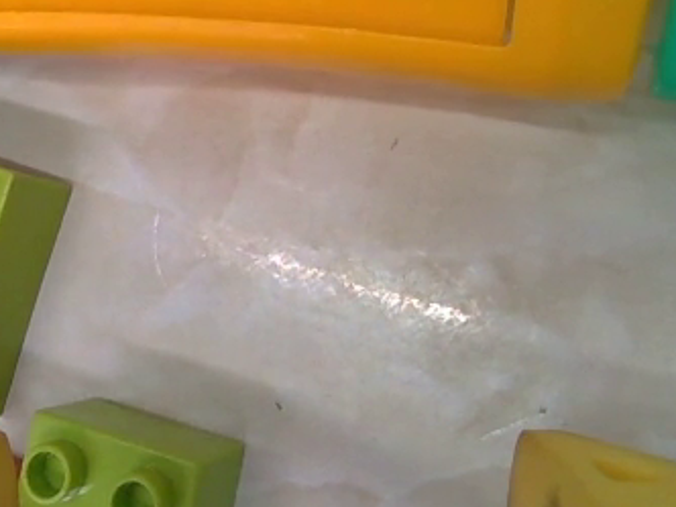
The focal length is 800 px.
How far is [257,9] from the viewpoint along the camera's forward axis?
0.110 meters

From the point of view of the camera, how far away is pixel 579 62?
0.334 feet

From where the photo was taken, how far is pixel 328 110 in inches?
5.63

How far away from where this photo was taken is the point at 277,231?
0.144 m

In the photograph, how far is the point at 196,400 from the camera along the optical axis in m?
0.146

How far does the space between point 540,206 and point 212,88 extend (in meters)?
0.063

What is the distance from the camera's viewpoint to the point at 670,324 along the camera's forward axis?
0.128 m

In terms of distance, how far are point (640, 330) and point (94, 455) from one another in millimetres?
87

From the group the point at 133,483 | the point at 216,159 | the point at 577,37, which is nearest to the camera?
the point at 577,37

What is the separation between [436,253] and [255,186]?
0.114ft

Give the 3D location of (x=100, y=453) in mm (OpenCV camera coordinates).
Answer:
(-38, 32, 128)

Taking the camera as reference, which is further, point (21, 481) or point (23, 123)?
point (23, 123)

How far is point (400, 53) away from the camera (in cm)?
10.8

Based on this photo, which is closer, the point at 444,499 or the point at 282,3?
the point at 282,3

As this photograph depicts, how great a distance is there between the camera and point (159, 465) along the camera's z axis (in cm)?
12.7

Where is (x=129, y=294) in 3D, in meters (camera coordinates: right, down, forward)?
(-0.040, 0.008, 0.151)

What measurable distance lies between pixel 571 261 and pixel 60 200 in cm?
9.4

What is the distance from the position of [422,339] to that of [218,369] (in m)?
0.037

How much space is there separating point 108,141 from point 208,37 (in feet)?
0.157

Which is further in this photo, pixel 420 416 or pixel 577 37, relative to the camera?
pixel 420 416

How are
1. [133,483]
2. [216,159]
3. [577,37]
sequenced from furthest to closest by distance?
[216,159], [133,483], [577,37]

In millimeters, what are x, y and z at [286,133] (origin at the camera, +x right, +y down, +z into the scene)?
(-10, -22, 145)

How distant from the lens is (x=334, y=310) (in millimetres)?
141
